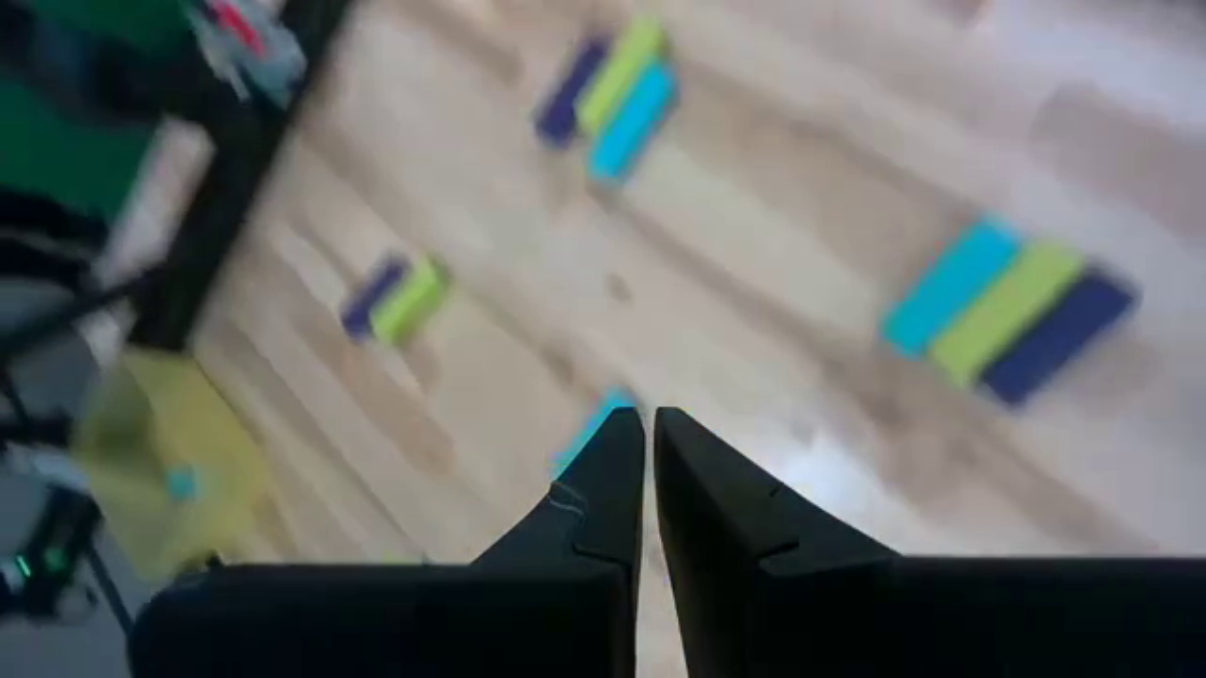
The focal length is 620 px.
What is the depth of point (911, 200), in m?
0.33
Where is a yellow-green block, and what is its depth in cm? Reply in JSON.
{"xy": [1037, 281], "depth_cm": 29.3}
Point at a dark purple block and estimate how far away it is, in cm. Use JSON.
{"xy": [558, 119], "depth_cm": 42.0}
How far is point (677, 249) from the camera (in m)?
0.39
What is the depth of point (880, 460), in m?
0.33
